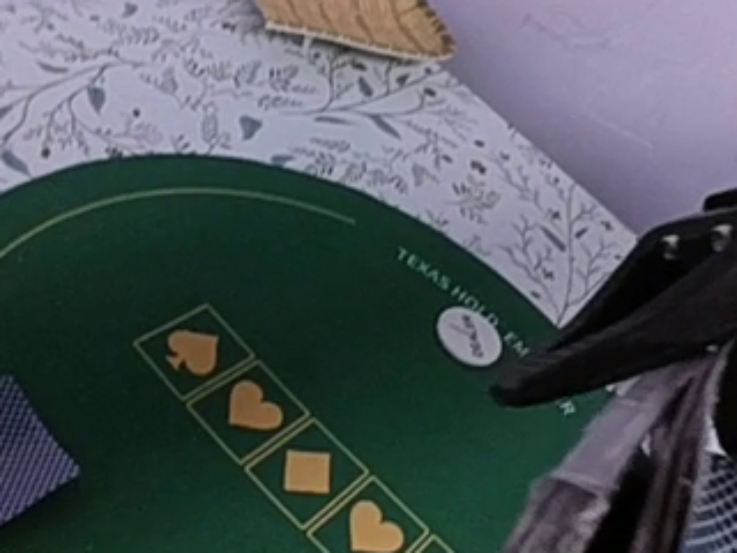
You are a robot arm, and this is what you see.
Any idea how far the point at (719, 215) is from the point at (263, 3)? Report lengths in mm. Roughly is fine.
587 mm
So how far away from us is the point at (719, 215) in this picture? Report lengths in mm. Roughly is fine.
169 mm
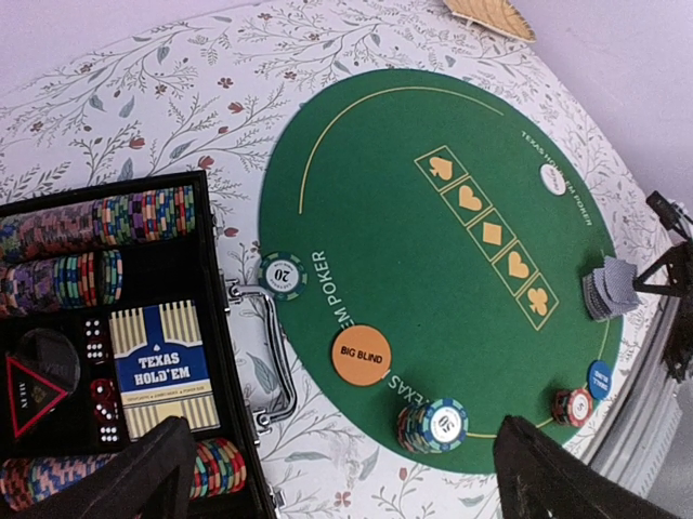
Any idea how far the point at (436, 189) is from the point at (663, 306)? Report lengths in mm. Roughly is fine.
464 mm
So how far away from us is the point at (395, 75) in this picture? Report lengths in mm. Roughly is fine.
428 mm
